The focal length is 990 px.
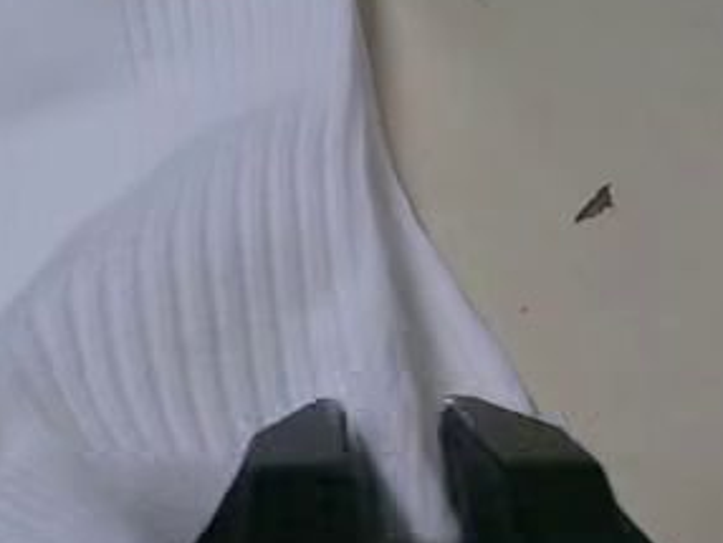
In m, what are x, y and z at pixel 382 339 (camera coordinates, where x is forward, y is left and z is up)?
(0.109, -0.002, -0.008)

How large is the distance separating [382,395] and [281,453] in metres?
0.03

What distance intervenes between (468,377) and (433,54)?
0.207 feet

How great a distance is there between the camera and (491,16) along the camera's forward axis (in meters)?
0.16

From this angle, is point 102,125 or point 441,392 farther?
point 102,125

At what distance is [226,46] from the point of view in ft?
0.49

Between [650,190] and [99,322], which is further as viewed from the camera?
[650,190]

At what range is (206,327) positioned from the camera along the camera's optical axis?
108mm

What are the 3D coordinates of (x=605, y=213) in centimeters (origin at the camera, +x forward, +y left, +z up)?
(13.6, -3.3, 0.8)

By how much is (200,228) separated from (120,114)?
4.0cm

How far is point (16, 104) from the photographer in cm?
15.5

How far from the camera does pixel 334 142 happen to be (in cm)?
13.0

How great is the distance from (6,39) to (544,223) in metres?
0.09

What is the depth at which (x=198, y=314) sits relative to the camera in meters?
0.11

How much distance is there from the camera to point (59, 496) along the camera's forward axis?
0.294ft

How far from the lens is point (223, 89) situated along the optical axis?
144mm

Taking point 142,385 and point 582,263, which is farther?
point 582,263

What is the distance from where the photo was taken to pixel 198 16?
15.4 centimetres

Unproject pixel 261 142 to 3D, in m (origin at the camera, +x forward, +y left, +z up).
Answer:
(0.130, 0.013, 0.017)

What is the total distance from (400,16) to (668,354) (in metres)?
0.07
